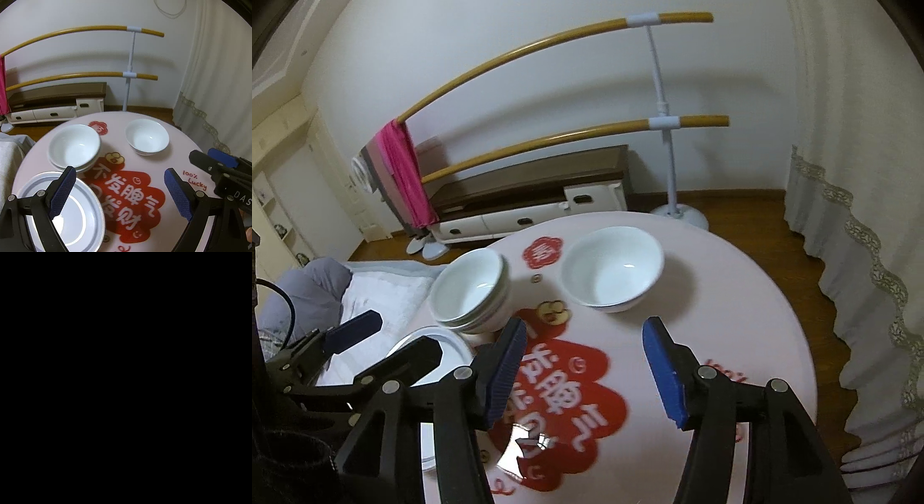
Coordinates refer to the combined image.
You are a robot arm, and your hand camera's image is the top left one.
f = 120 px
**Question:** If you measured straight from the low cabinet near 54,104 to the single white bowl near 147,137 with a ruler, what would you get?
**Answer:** About 126.6 centimeters apart.

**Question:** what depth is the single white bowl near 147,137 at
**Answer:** The camera is 38.2 centimeters from the single white bowl near 147,137.

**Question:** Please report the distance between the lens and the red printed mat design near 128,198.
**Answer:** 25.9 centimeters or so.

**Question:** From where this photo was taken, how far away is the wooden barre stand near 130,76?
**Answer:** Around 110.1 centimeters.

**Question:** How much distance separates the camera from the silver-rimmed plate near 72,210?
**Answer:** Maybe 20.3 centimeters.

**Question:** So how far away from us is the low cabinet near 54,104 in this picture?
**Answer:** It's roughly 123.7 centimeters from the lens.

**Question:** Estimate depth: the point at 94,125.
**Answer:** It's about 43.7 centimeters away.

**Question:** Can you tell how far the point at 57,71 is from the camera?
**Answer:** 123.4 centimeters, roughly.

